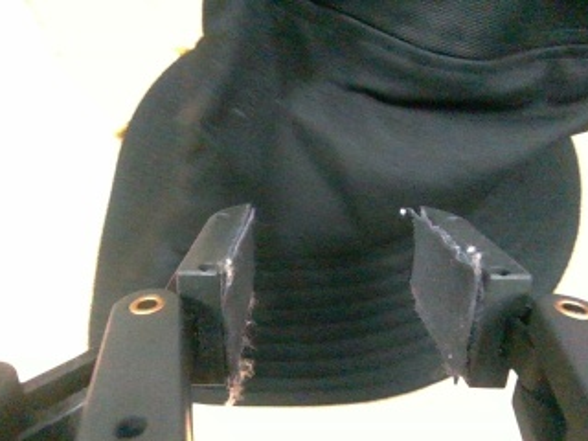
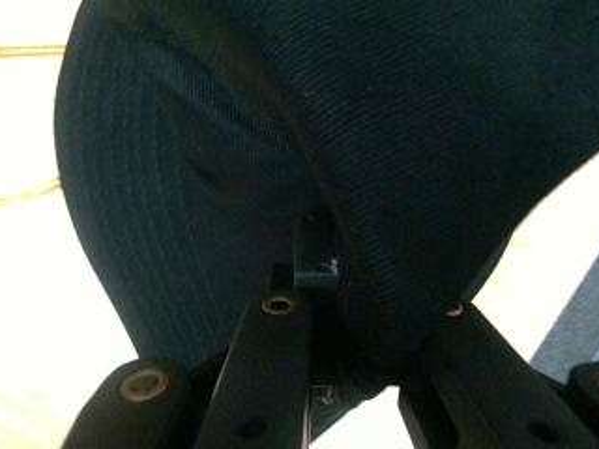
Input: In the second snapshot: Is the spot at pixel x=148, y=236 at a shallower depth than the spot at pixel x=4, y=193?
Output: Yes
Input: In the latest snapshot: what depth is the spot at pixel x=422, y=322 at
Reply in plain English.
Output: The image puts the spot at pixel x=422, y=322 at a depth of 3.0 inches.
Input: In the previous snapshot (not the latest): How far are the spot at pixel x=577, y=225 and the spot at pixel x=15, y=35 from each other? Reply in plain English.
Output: A string stretched from the spot at pixel x=577, y=225 to the spot at pixel x=15, y=35 would measure 14.6 inches.
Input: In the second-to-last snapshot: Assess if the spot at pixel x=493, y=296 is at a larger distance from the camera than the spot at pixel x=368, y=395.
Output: No
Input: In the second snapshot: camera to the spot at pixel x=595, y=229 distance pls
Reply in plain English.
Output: The spot at pixel x=595, y=229 is at a depth of 10.0 inches.
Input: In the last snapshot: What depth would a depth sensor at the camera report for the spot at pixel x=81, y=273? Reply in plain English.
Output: The spot at pixel x=81, y=273 is at a depth of 8.9 inches.
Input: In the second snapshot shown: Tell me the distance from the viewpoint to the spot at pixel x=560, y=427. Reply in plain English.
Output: From the lens, the spot at pixel x=560, y=427 is about 2.0 inches away.
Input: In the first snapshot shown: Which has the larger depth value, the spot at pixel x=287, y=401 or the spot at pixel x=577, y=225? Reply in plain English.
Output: Between the spot at pixel x=577, y=225 and the spot at pixel x=287, y=401, the one that lies farther from the camera is the spot at pixel x=577, y=225.
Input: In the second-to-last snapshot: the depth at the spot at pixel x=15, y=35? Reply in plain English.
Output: The distance between the lens and the spot at pixel x=15, y=35 is 10.4 inches.
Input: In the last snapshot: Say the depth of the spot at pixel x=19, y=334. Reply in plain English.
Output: The spot at pixel x=19, y=334 appears at a camera distance of 8.8 inches.
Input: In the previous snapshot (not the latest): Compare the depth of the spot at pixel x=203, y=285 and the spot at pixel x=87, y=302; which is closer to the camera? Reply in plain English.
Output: Between the spot at pixel x=203, y=285 and the spot at pixel x=87, y=302, the one closer to the camera is the spot at pixel x=203, y=285.
